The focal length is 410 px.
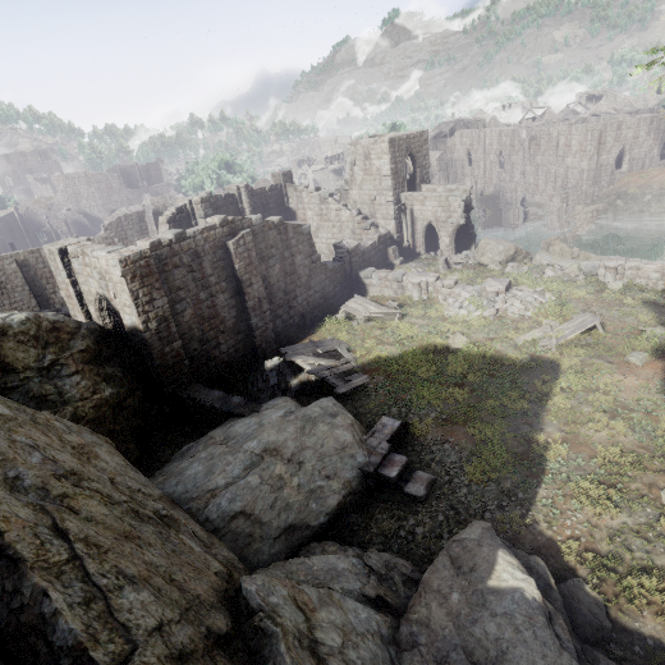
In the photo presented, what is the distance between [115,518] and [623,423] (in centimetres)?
1375

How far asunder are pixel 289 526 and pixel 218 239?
12563 millimetres

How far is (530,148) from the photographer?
171ft

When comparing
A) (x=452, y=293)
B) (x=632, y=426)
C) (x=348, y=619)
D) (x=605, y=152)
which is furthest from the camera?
(x=605, y=152)

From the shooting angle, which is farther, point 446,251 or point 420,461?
point 446,251

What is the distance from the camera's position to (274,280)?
22.0 metres

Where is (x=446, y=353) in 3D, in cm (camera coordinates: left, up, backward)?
(-536, -92, -1880)

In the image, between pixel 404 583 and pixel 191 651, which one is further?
pixel 404 583

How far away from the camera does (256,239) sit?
20.5 metres

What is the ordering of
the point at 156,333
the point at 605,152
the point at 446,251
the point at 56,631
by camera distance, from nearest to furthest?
the point at 56,631
the point at 156,333
the point at 446,251
the point at 605,152

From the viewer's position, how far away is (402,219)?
115 ft

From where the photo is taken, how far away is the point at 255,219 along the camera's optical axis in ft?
65.9

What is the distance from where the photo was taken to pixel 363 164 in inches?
1347

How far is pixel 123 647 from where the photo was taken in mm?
4888

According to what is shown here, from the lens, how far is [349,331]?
23.0 meters

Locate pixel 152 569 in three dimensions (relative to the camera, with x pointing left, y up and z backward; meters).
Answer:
(2.72, -3.59, -6.69)

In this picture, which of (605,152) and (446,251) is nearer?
(446,251)

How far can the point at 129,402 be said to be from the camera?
1620cm

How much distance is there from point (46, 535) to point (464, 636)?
6787 millimetres

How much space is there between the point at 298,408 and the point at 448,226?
76.7 ft

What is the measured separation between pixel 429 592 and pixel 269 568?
3447 millimetres

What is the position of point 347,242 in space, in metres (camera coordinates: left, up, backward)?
(-1.07, 6.29, -27.77)

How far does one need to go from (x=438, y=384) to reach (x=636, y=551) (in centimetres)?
835
